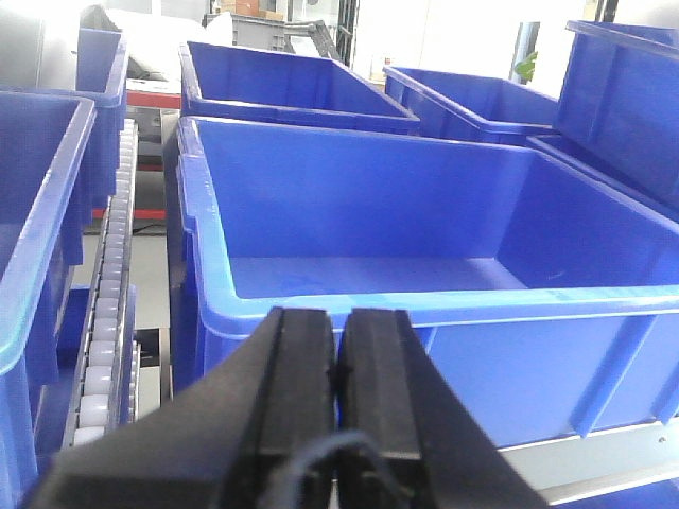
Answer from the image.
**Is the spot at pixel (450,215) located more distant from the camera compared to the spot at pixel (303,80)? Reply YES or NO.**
NO

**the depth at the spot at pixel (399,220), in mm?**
696

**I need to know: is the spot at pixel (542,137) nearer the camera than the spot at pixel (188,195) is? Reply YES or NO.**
NO

